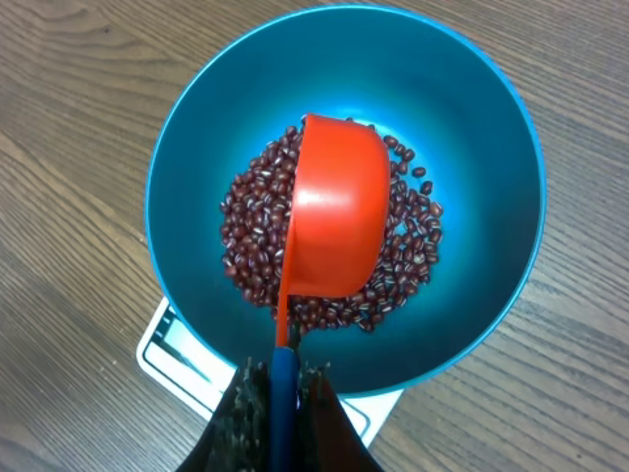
**Question:** Compute the depth of the spot at (146, 348) in camera coordinates.
**Answer:** 27.1 centimetres.

**Question:** Give me the direct distance from the spot at (589, 299) to the spot at (237, 244).
**Answer:** 20.3 centimetres.

**Question:** What depth would a depth sensor at the camera report for the spot at (34, 412)?
**Answer:** 29.4 centimetres.

